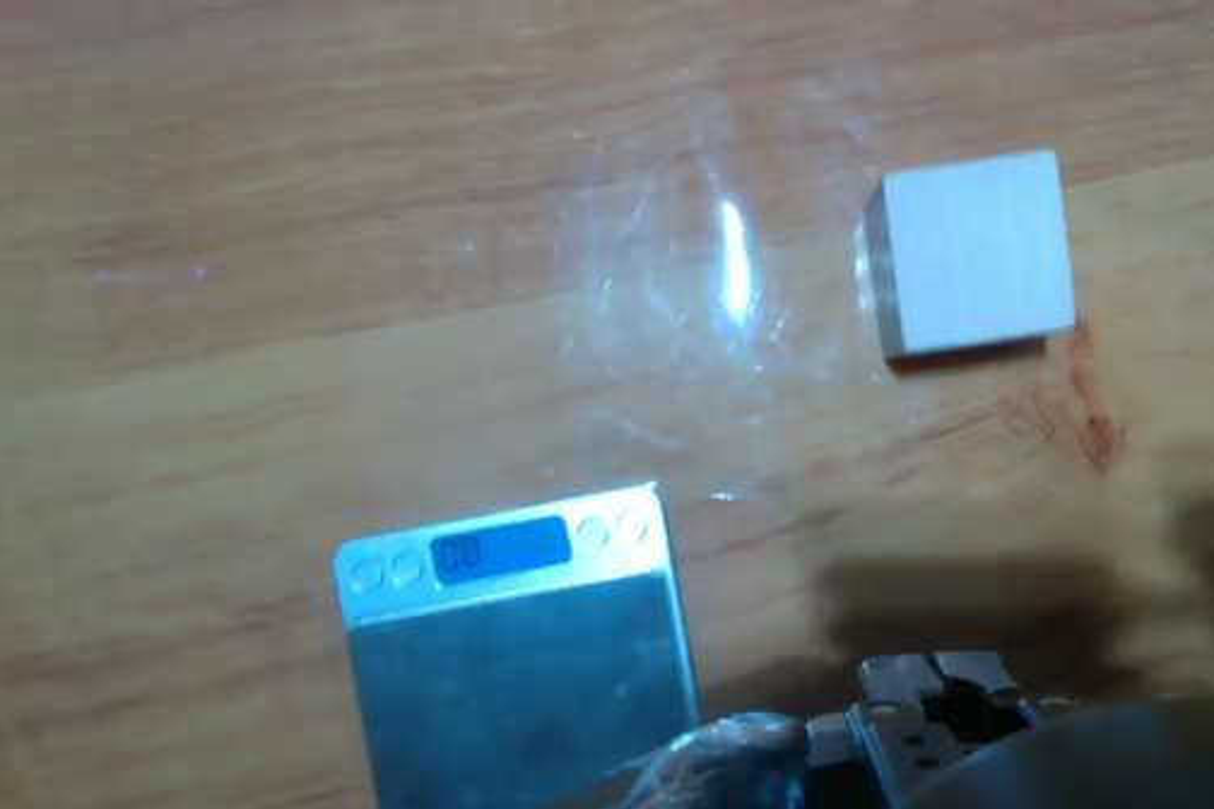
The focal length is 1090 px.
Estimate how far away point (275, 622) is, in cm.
36.0
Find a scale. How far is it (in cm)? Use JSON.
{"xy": [511, 610], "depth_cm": 34.6}
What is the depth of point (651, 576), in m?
0.347
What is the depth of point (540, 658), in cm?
34.6
